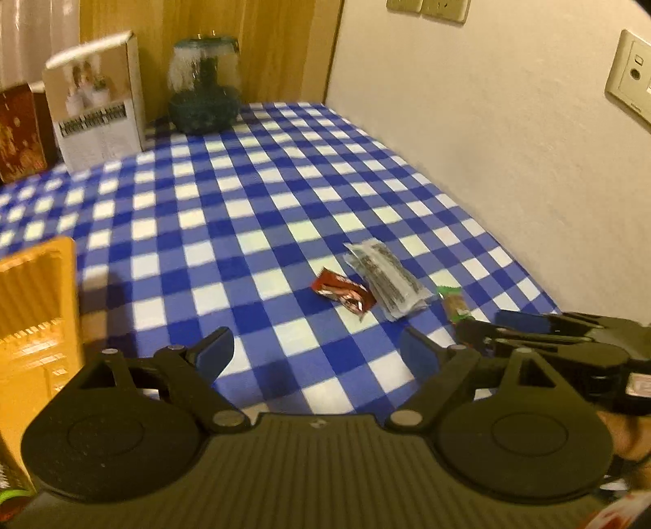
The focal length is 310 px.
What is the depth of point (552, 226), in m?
0.278
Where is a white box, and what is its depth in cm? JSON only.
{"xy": [98, 106], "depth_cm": 29.9}
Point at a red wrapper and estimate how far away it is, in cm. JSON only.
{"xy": [344, 291], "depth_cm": 24.8}
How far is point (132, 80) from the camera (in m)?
0.317
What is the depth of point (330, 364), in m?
0.215
